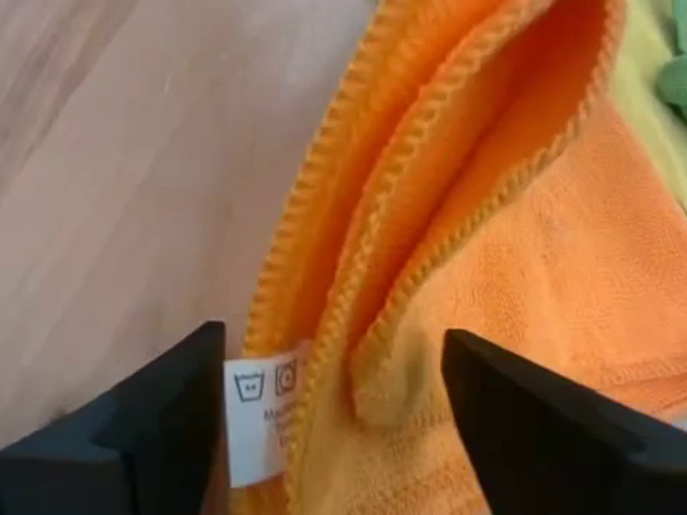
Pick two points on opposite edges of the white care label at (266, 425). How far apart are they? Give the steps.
True size ≈ 2.0 cm
Edge pixels: (266, 358), (266, 477)
Size in pixels = 477 - 358 = 119 px
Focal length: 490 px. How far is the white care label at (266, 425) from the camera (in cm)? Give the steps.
Distance = focal length * true size / size in pixels = 490 * 2.0 / 119 = 8.2 cm
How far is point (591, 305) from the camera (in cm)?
15.1
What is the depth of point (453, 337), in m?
0.100
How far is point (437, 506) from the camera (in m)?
0.105
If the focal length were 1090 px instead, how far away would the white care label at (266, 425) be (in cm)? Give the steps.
Distance = focal length * true size / size in pixels = 1090 * 2.0 / 119 = 18.3 cm
